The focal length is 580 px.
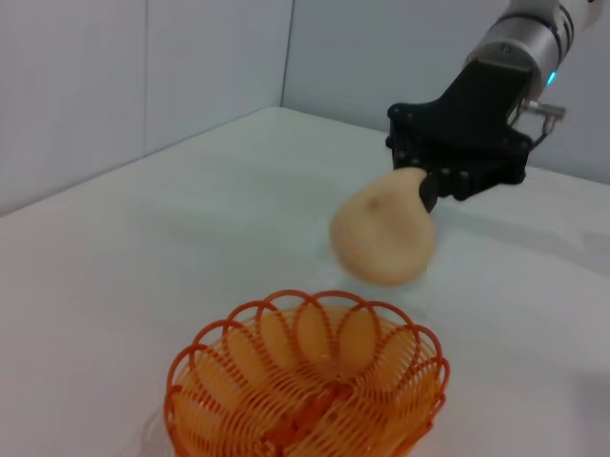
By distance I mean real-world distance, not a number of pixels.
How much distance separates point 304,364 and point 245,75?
1.888 ft

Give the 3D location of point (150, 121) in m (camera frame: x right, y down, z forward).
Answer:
(-0.173, -0.128, 0.678)

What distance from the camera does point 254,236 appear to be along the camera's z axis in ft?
1.828

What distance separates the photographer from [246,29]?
815mm

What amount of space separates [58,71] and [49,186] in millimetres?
109

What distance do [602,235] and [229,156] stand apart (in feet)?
1.514

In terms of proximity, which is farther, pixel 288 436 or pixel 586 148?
pixel 586 148

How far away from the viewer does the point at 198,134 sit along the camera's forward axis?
797 mm

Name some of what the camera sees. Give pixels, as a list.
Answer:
- pastry [383,229]

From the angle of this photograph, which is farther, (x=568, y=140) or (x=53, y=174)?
(x=568, y=140)

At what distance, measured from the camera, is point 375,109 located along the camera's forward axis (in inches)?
37.66

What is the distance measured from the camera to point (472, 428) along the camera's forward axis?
370 mm

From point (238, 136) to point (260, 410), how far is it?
0.537m

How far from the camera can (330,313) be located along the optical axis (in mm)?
406

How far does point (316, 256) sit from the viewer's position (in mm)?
540

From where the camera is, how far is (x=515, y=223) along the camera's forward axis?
2.248ft

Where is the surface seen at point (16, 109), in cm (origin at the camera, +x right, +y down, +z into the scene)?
(-23.9, -10.4, 49.6)

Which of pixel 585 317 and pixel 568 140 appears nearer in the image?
pixel 585 317
